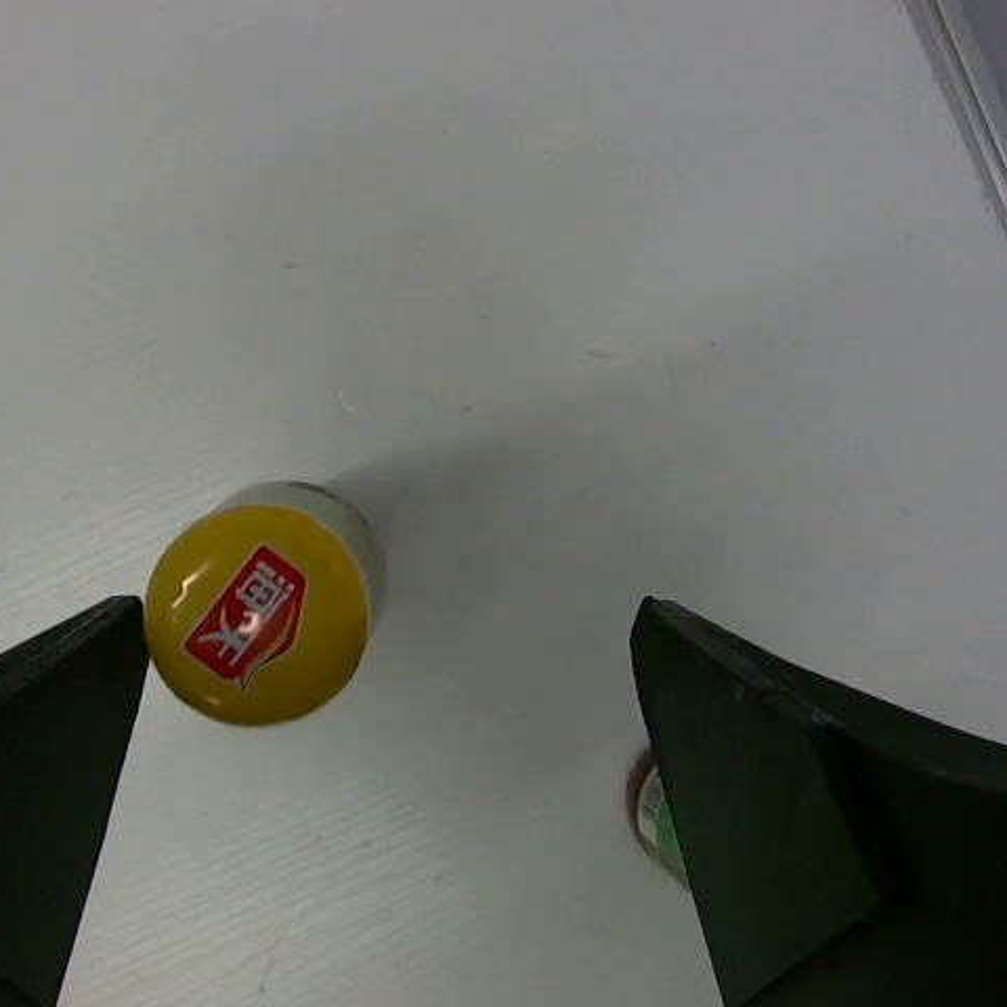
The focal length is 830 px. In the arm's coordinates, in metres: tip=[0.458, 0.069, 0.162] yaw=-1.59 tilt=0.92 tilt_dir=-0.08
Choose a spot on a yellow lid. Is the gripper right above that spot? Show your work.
Yellow lid: pixel (259, 598)
Spot straight below the gripper: (385, 615)
Offset right in the image: about -0.019 m
Offset up in the image: about 0.005 m
Image right, in the arm's axes = (cos(yaw), sin(yaw)) = (cos(-1.59), sin(-1.59)) = (-0.019, -1.000)
Image up, in the arm's axes = (-sin(yaw), cos(yaw)) = (1.000, -0.019)
Move = offset right * image right + offset up * image up = -0.019 * (-0.019, -1.000) + 0.005 * (1.000, -0.019) = (0.005, 0.019) m
Target = tip + move = (0.458, 0.069) + (0.005, 0.019) = (0.463, 0.088) m
Length of the move = sqrt(0.005^2 + 0.019^2) = 0.01965 m
Lined up (within 0.02 m)? 0.01965 < 0.02, so yes
